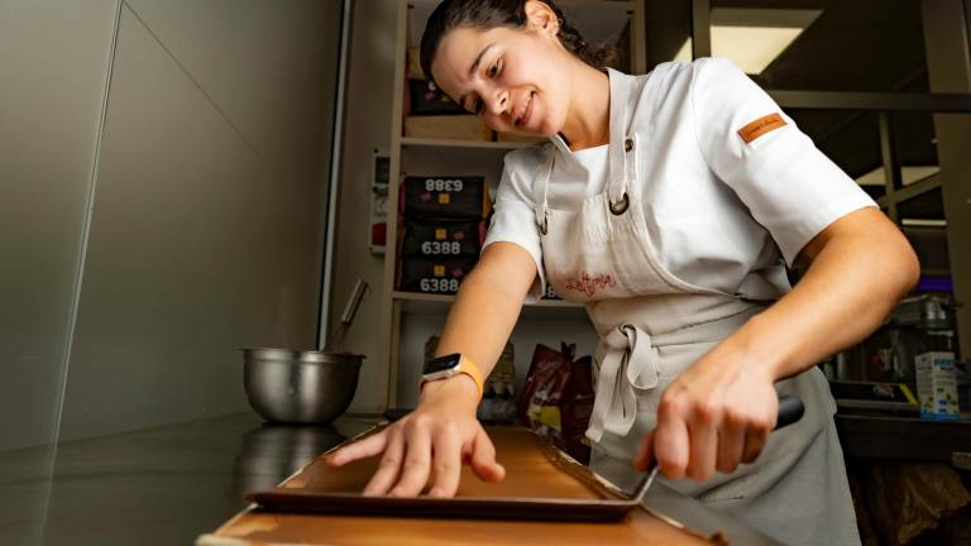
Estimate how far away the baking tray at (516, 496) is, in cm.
37.5
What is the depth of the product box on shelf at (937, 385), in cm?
153.6
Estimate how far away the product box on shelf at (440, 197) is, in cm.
194.5
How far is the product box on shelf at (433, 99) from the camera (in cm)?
198.0
